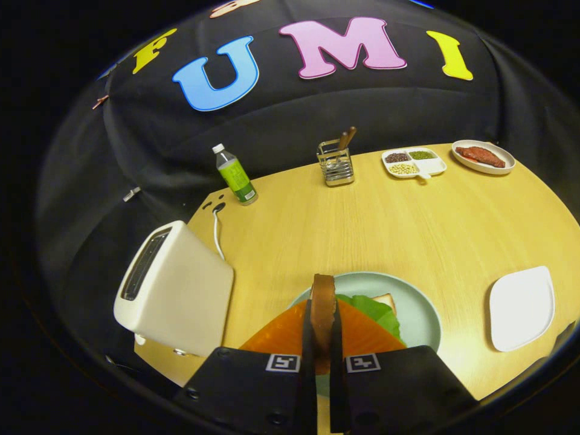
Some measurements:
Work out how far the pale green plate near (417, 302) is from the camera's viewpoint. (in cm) The camera is 18.2cm from the pale green plate near (417, 302).
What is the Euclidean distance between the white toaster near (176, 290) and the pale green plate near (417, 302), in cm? The distance is about 30.5cm.
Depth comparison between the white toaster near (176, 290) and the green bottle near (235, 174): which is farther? I think the green bottle.
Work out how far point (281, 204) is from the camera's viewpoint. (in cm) It's about 51.7cm away.
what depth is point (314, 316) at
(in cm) Maybe 10.4cm.
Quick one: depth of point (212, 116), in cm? 59.2cm.
